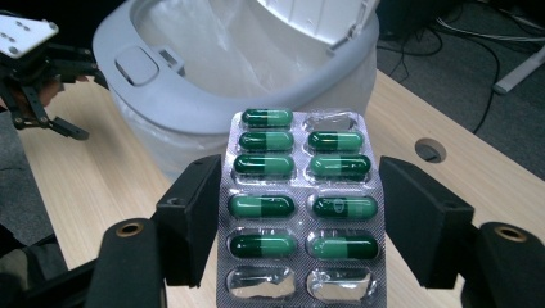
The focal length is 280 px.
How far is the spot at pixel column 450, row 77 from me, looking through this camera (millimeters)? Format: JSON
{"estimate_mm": 1439}
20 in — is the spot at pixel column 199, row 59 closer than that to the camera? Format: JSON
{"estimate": true}
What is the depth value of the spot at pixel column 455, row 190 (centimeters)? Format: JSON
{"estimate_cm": 40}
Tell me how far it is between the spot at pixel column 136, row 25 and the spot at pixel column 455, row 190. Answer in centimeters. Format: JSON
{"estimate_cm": 45}
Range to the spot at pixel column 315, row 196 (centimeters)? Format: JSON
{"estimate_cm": 8}
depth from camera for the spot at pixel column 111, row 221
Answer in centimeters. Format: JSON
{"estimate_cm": 39}
